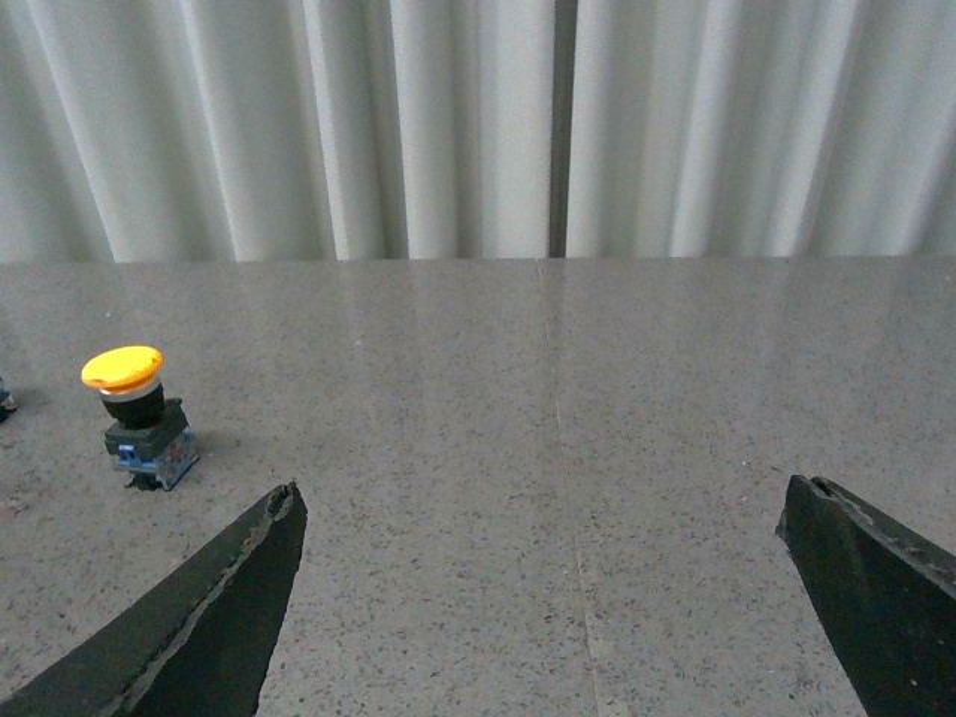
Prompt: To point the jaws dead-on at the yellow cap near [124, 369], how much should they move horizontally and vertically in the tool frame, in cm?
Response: You'd move 19.4 cm left and 8.7 cm down.

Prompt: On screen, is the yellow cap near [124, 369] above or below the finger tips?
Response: The yellow cap near [124, 369] appears above the finger tips in the image.

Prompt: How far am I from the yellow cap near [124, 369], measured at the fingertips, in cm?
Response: It measures 28.5 cm.

